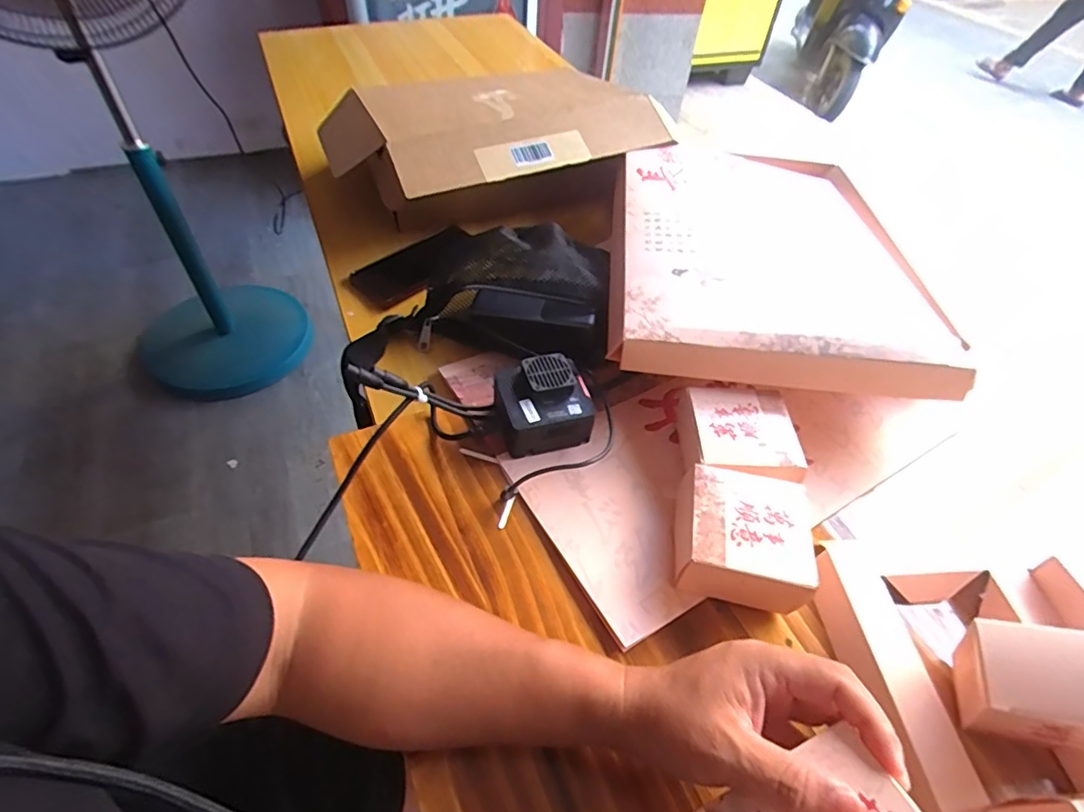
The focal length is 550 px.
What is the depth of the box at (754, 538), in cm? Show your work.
Opposite edges: (744, 472), (744, 606)
Actual size ≈ 10.1 cm
Size in pixels = 606 - 472 = 134 px
Depth = focal length * actual size / size in pixels = 550 * 10.1 / 134 = 41.5 cm
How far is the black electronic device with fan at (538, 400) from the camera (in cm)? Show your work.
Opposite edges: (496, 419), (590, 395)
Actual size ≈ 8.6 cm
Size in pixels = sqrt((590 - 496)^2 + (419 - 395)^2) = 97 px
Depth = focal length * actual size / size in pixels = 550 * 8.6 / 97 = 48.8 cm
